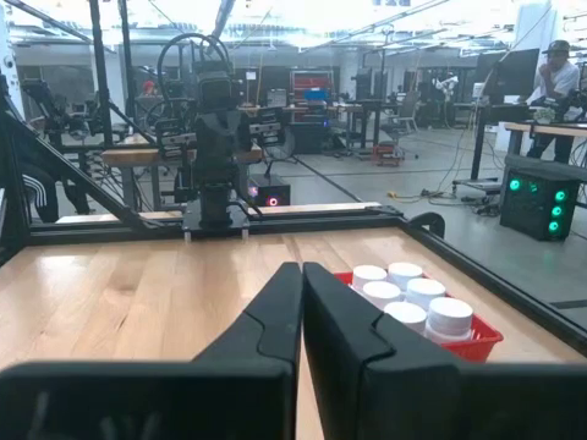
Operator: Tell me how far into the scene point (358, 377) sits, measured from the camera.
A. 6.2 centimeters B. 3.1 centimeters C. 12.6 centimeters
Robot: A.
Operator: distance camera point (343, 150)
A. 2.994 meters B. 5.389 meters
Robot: B.
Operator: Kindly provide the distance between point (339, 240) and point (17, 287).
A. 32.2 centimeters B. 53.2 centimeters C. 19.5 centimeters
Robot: B.
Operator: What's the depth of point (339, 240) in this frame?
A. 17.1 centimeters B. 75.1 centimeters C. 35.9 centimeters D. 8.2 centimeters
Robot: B.
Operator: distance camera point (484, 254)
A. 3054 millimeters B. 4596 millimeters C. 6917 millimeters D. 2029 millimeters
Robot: A.
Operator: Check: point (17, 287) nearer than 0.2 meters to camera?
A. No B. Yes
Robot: A.
